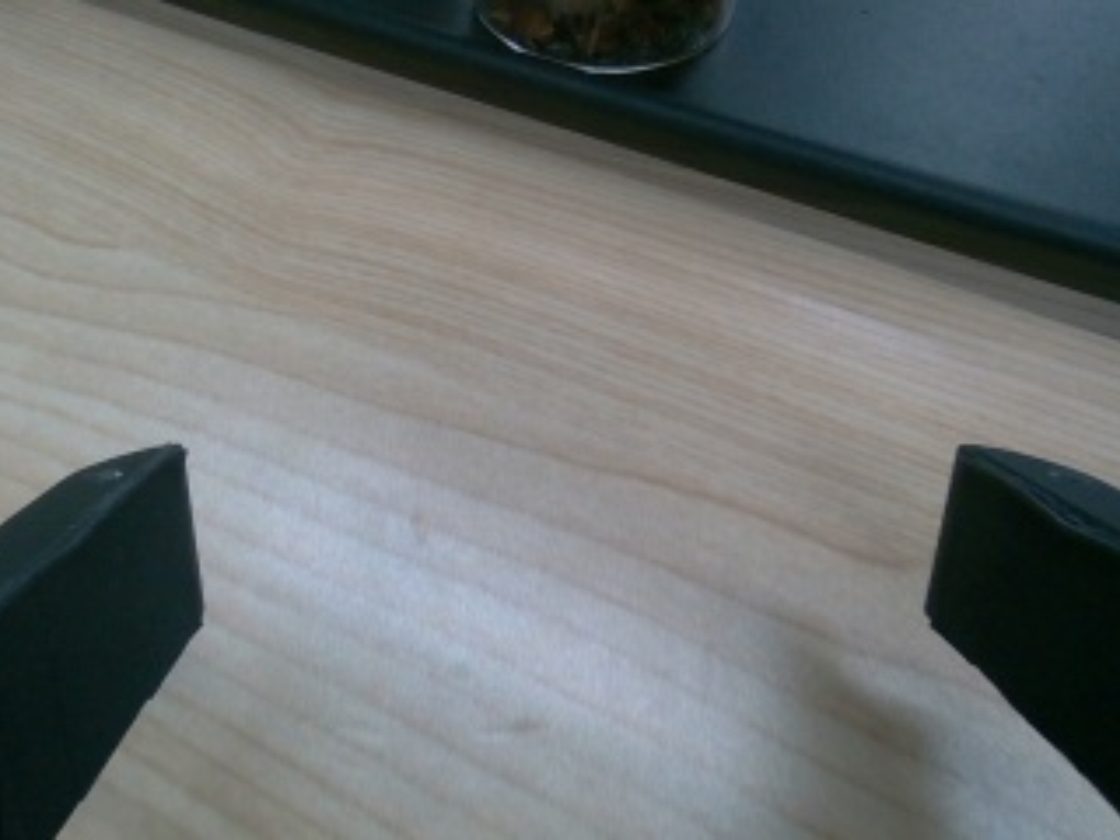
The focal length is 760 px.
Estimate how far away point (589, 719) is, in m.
0.104
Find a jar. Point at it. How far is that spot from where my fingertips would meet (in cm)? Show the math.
Where the fingertips would meet: at (558, 477), depth ≈ 11.2 cm
Jar: at (607, 36), depth ≈ 16.7 cm
Forward = object depth - fingertip depth = 16.7 - 11.2 = 5.5 cm
Right of the fingertips ≈ 1.5 cm
Down from the fingertips ≈ -9.3 cm
Straight-line distance = √(forward² + right² + down²) = √(5.5² + 1.5² + (-9.3)²) = 10.9 cm
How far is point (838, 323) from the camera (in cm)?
14.2
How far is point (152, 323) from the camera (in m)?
0.141
